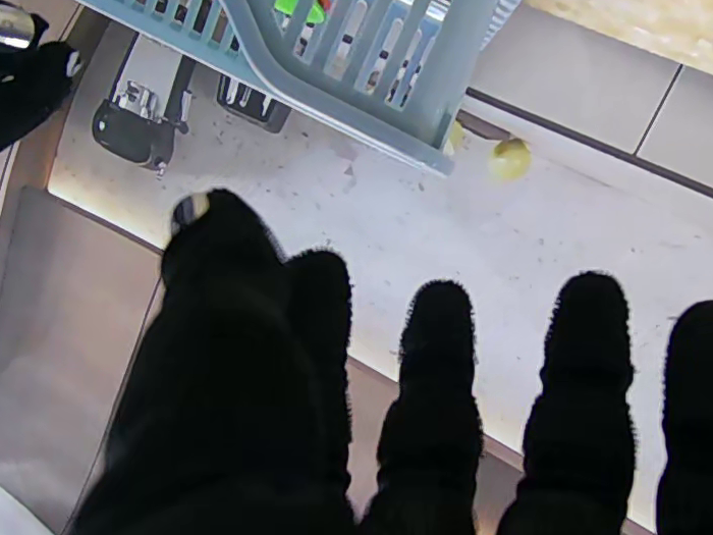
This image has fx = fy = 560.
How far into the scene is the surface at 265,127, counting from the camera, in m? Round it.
Approximately 0.69 meters

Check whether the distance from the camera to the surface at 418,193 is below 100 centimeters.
Yes

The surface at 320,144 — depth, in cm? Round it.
Approximately 66 centimeters

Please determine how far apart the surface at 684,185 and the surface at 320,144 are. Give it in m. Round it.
Approximately 0.40 meters

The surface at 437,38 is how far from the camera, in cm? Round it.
Approximately 34 centimeters

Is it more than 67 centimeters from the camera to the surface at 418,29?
No

